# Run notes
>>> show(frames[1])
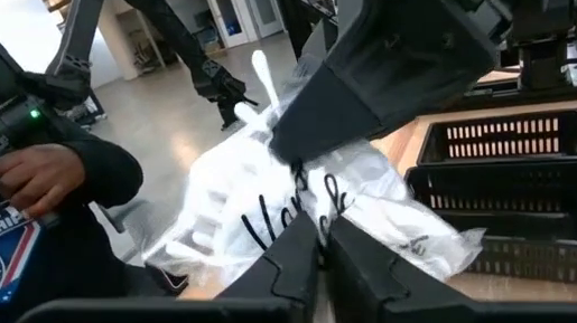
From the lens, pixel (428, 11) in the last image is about 12 centimetres away.
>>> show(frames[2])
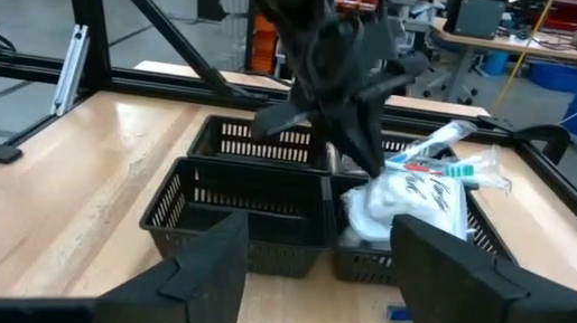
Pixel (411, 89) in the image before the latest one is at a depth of 13 centimetres.
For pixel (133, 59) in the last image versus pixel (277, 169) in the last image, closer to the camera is pixel (277, 169) in the last image.
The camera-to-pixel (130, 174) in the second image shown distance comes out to 43 centimetres.
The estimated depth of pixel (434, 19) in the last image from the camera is 210 centimetres.
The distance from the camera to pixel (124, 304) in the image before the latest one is 3 centimetres.
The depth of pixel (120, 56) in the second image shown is 311 centimetres.
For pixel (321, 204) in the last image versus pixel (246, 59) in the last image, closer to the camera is pixel (321, 204) in the last image.
